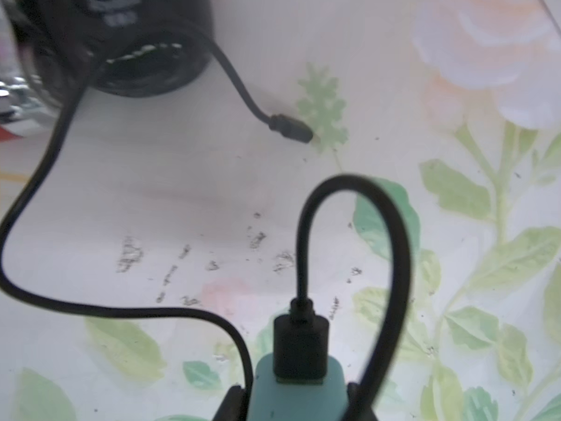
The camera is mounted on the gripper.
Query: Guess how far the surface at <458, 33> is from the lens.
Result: 14 cm
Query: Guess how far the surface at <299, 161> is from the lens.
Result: 15 cm
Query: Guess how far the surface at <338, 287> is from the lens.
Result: 16 cm
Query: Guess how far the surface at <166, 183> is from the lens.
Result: 14 cm
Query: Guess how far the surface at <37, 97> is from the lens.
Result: 11 cm
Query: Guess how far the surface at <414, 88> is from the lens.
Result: 14 cm
